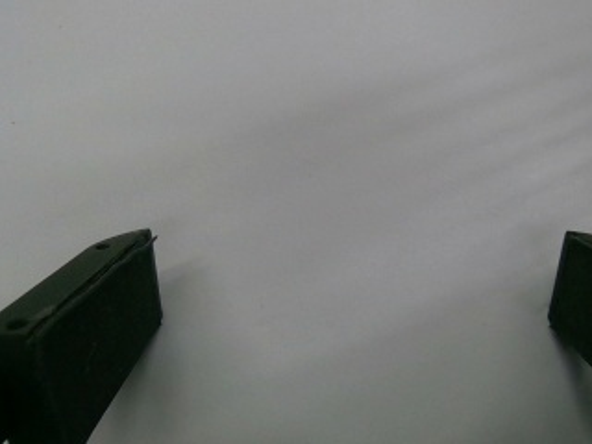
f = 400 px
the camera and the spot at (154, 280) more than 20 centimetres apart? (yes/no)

No

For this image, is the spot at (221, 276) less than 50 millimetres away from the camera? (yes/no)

No

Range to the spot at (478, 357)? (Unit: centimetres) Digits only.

10.3

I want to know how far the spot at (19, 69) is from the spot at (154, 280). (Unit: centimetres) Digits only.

10.4

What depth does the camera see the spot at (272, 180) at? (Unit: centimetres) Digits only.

12.1

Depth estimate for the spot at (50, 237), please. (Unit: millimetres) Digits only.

116

